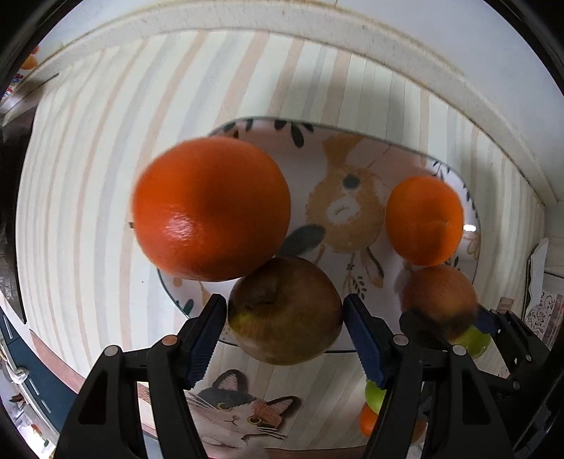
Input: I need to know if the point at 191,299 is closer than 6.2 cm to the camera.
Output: nope
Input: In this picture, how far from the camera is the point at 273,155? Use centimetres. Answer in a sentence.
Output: The point at 273,155 has a depth from the camera of 14.0 cm.
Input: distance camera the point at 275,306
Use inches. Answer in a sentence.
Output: The point at 275,306 has a depth from the camera of 3.4 in.
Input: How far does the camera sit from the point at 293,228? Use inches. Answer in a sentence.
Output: The point at 293,228 is at a depth of 6.0 in.
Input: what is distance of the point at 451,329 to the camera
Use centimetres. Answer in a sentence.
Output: The estimated depth of the point at 451,329 from the camera is 10.1 cm.
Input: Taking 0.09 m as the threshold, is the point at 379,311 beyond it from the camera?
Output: yep
